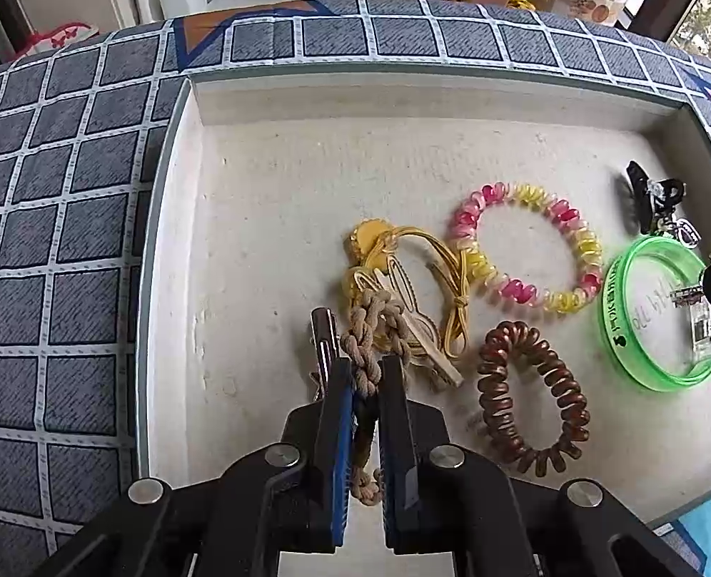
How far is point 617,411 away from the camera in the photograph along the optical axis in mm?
163

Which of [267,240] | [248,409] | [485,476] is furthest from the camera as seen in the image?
[267,240]

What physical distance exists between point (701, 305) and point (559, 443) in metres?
0.126

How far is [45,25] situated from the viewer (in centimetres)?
70.3

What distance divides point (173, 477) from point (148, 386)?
0.034 m

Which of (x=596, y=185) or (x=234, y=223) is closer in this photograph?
(x=234, y=223)

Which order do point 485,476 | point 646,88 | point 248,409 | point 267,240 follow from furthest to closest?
point 646,88, point 267,240, point 248,409, point 485,476

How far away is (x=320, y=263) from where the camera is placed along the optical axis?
7.12 inches

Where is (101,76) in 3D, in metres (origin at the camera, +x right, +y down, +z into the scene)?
(-0.160, -0.128, 0.218)

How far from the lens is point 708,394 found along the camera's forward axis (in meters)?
0.167

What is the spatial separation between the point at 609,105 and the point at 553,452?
0.192 metres

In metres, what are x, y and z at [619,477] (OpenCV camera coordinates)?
(0.113, 0.084, 0.153)

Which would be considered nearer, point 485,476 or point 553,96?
point 485,476

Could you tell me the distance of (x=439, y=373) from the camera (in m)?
0.158

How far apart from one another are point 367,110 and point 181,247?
11.2cm

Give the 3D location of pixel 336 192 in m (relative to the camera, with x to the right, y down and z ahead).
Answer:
(-0.009, -0.043, 0.194)

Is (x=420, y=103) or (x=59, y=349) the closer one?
(x=59, y=349)

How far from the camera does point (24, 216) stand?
183mm

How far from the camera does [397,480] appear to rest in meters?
0.075

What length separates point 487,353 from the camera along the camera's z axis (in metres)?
0.154

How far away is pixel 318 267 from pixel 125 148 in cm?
12.5

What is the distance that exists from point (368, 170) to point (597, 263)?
4.53 inches

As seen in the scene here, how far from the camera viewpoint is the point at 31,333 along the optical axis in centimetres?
16.3
